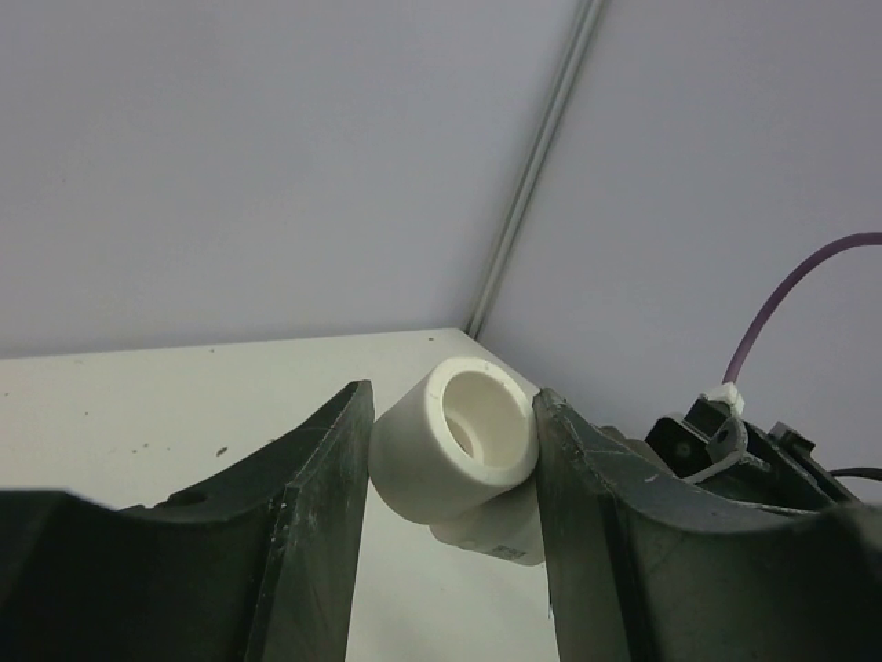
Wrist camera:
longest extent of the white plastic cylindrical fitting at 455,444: 4.4 cm
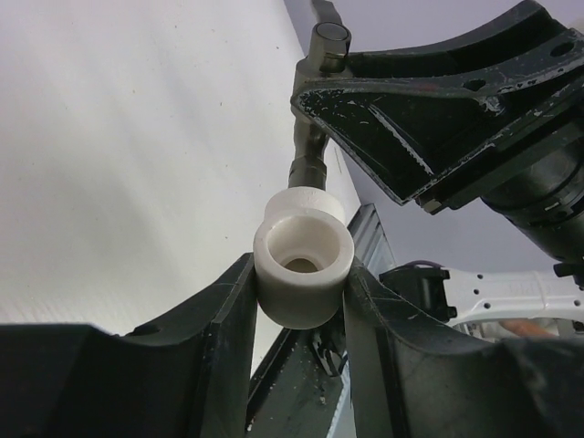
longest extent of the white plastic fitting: 5.9 cm
